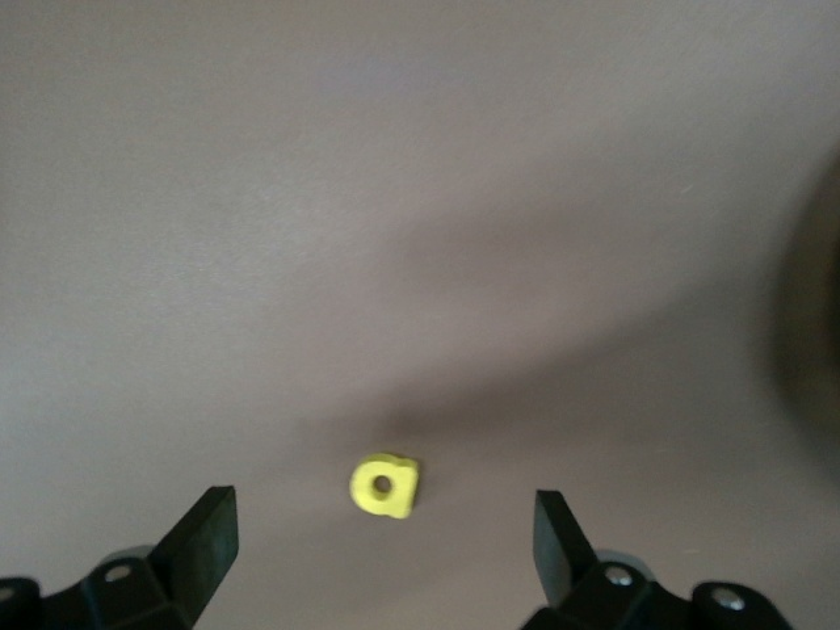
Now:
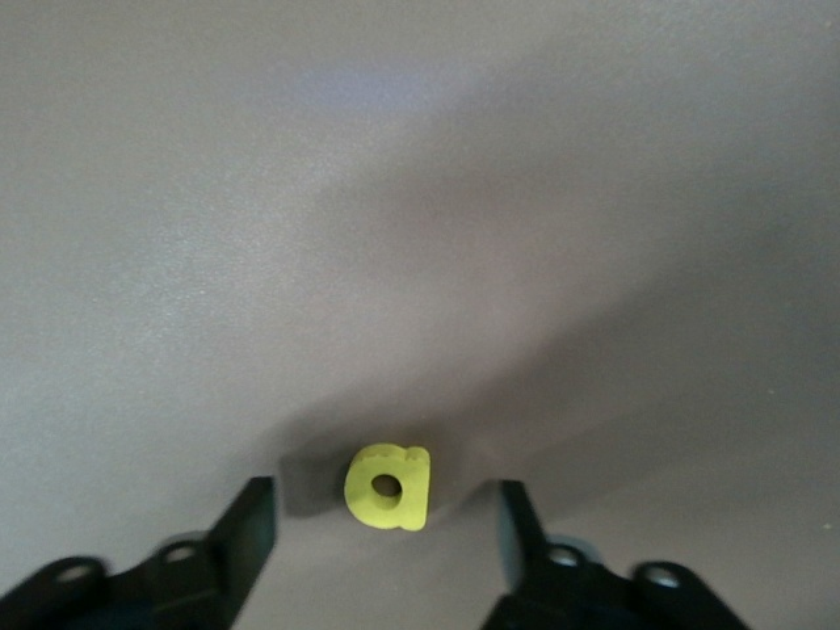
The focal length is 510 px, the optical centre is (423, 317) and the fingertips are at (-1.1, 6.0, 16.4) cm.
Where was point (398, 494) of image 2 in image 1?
[391, 491]
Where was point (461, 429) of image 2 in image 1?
[451, 435]
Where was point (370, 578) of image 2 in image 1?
[361, 550]
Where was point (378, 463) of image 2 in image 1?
[378, 467]
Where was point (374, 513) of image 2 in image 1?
[370, 503]
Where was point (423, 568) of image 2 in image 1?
[402, 547]
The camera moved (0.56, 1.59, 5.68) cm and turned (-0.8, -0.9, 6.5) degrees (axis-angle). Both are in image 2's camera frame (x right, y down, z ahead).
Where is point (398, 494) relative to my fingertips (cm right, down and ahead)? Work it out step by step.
Match in image 1: (391, 491)
Lens distortion: small
With the camera's turn undone = (391, 491) rotated by (0.8, 0.9, -6.5) degrees = (419, 485)
Shift in x = 419 - 398 = 21 px
Pixels from centre = 419 - 423 = -4 px
Depth = (focal length × move right - pixels from centre × move ahead) / shift = (510 × 0.56 - (-4) × 5.68) / 21 = (285.6 - (-22.72)) / 21 = 308.32 / 21 = 14.7 cm
Right of the camera = (x - centre x) × depth / focal length = (398 - 423) × 14.7 / 510 = -0.7 cm
Down from the camera = (y - centre y) × depth / focal length = (494 - 317) × 14.7 / 510 = 5.1 cm
From the fingertips = (right, down, depth) - fingertips = (-0.7, 5.1, 14.7) - (-1.1, 6.0, 16.4) = (0.4, -0.9, -1.7) cm
If I closed now, would that point be between the fingertips? maybe
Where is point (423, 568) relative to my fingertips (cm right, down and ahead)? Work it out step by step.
Match in image 1: (402, 547)
Lens distortion: small
With the camera's turn undone = (402, 547) rotated by (0.8, 0.9, -6.5) degrees = (436, 539)
Shift in y = 539 - 568 = -29 px
Pixels from centre = 539 - 317 = 222 px
Depth = (focal length × move down - pixels from centre × move ahead) / shift = (510 × 1.59 - 222 × 5.68) / (-29) = (810.9 - 1260.96) / (-29) = -450.06 / (-29) = 15.5 cm
Right of the camera = (x - centre x) × depth / focal length = (423 - 423) × 15.5 / 510 = 0.0 cm
Down from the camera = (y - centre y) × depth / focal length = (568 - 317) × 15.5 / 510 = 7.6 cm
From the fingertips = (right, down, depth) - fingertips = (0.0, 7.6, 15.5) - (-1.1, 6.0, 16.4) = (1.1, 1.6, -0.9) cm
If I closed now, would that point be between the fingertips? maybe
